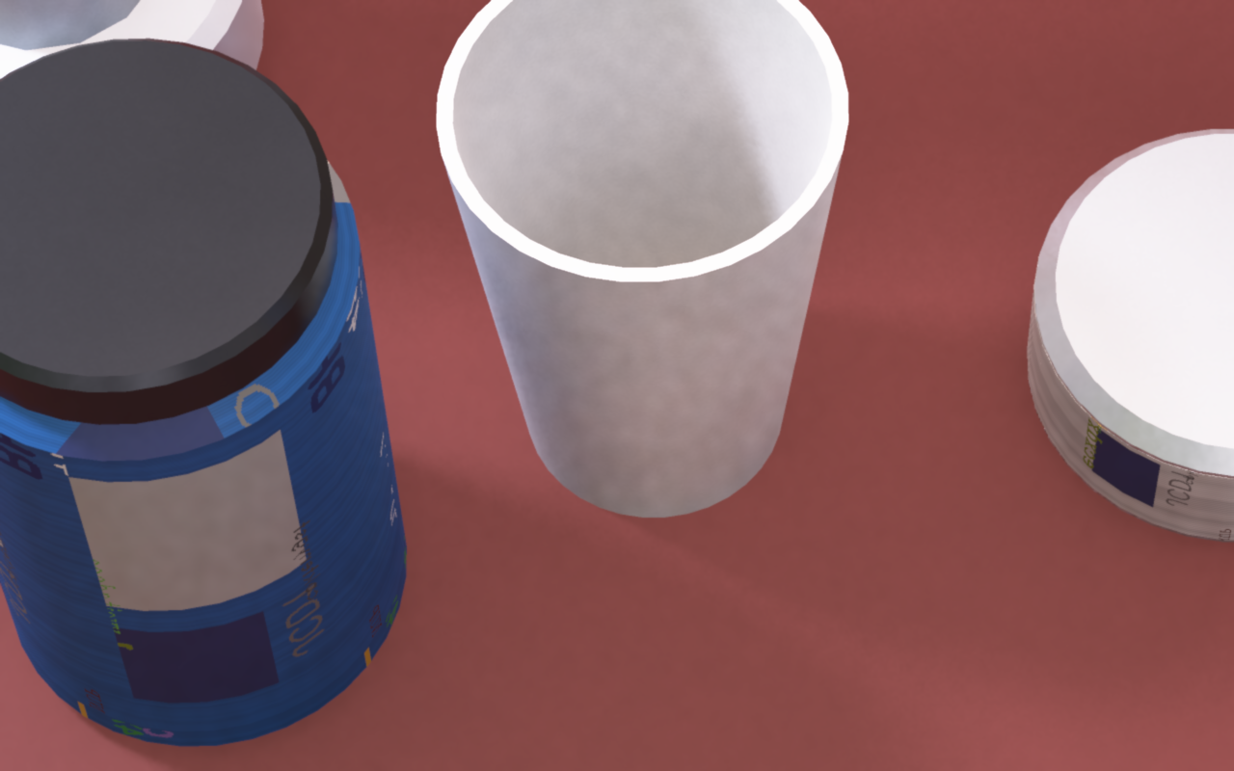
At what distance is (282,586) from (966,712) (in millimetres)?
146

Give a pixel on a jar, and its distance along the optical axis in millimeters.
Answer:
[186, 398], 701 millimeters

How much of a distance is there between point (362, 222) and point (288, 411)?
0.166 meters

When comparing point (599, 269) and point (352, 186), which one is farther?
point (352, 186)

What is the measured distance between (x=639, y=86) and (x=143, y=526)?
147mm

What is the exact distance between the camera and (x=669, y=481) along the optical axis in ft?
2.691

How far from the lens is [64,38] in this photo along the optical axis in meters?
0.859

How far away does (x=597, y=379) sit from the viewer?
77.9 cm

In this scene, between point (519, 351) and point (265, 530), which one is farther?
point (519, 351)

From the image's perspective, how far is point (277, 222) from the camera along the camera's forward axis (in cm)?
70.9

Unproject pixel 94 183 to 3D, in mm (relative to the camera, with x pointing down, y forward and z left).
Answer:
(-36, 715, 93)

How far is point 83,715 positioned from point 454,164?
145mm

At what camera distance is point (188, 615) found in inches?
29.85

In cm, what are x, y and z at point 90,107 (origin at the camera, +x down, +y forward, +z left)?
(-5.0, 72.3, 9.5)

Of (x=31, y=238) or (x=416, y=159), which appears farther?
(x=416, y=159)

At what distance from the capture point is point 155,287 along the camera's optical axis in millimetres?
703

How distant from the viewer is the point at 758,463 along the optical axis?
0.837 m

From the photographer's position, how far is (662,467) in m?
0.814
